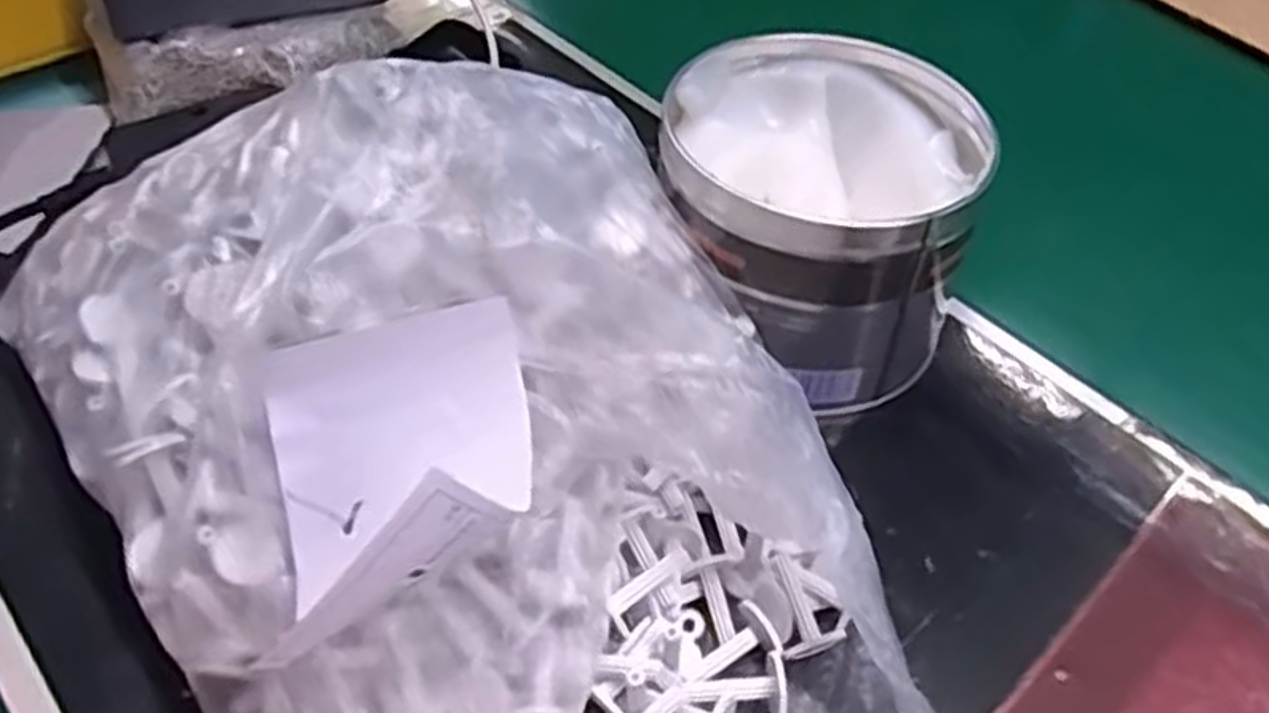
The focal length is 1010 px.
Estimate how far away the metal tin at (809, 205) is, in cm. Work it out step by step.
Edges: (823, 33), (825, 428)
True size ~ 16.5 cm
Size in pixels = sqrt((825 - 823)**2 + (428 - 33)**2) = 395 px
Distance from the camera = focal length * true size / size in pixels = 1010 * 16.5 / 395 = 42.2 cm
